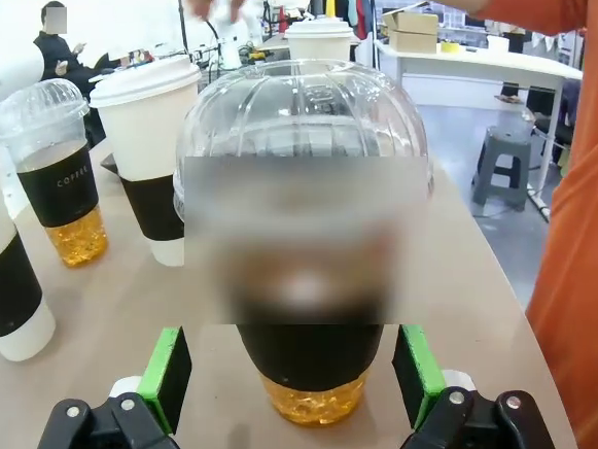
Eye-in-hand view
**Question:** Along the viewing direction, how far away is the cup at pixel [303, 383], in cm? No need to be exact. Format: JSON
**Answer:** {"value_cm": 15}

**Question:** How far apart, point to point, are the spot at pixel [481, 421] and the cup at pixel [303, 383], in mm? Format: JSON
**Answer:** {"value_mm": 82}

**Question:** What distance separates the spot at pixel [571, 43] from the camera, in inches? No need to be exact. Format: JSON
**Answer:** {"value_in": 133}

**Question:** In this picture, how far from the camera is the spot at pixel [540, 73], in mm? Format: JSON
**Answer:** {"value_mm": 1472}

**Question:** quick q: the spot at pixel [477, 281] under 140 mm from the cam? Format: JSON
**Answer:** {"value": false}

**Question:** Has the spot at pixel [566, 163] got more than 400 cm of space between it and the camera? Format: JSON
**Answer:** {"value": false}

